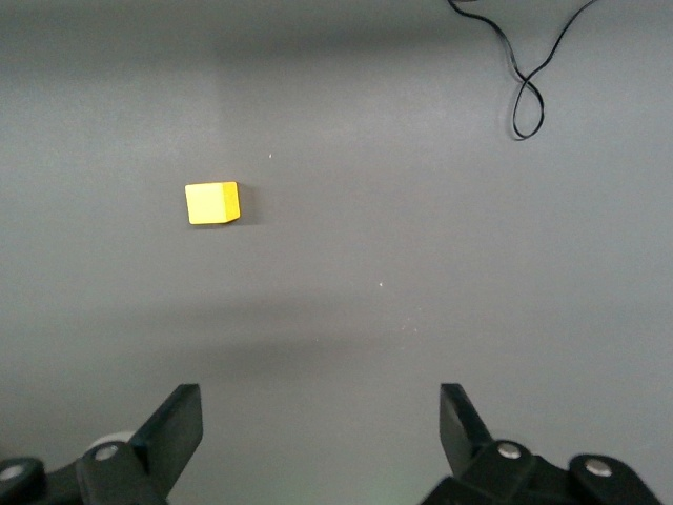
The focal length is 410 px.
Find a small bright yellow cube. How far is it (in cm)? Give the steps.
Position in the image: (211, 200)
Endpoints: (188, 205), (238, 200)
Size in the image = √((238 − 188)² + (205 − 200)²) = 50 px
Actual size ≈ 6.6 cm
Distance from the camera = focal length × actual size / size in the image = 410 × 6.6 / 50 = 54.1 cm
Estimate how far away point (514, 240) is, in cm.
56.5
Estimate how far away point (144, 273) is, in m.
0.584
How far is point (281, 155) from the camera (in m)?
0.550
